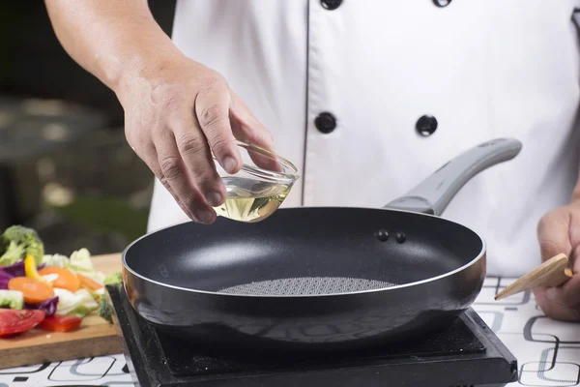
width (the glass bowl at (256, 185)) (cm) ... 6
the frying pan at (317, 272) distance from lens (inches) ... 36
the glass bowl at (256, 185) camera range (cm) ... 84
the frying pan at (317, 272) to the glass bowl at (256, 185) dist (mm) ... 115
